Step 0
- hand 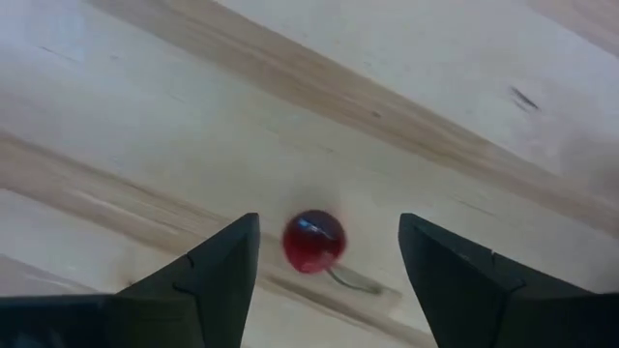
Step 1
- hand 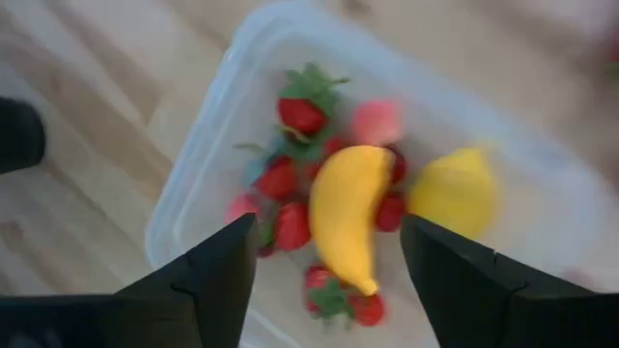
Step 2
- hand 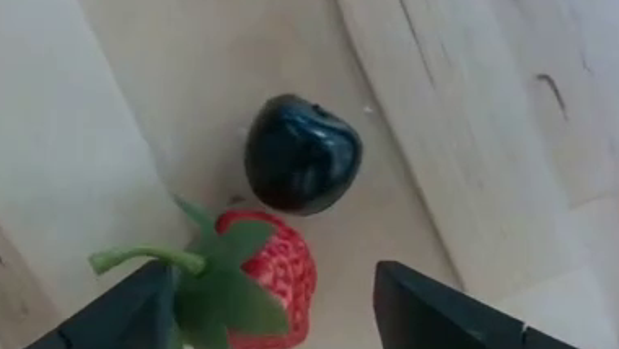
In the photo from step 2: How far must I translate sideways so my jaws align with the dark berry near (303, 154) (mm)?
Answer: 3 millimeters to the right.
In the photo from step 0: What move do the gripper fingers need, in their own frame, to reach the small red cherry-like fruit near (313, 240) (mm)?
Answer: 8 millimeters to the left / 7 millimeters down / 3 millimeters forward.
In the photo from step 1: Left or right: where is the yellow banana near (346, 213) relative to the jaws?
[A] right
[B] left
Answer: [A]
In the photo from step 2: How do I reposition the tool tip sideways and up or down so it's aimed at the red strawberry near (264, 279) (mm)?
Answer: 5 millimeters to the left / 0 millimeters up.
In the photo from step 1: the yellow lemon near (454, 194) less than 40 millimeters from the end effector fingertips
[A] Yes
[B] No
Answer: [B]
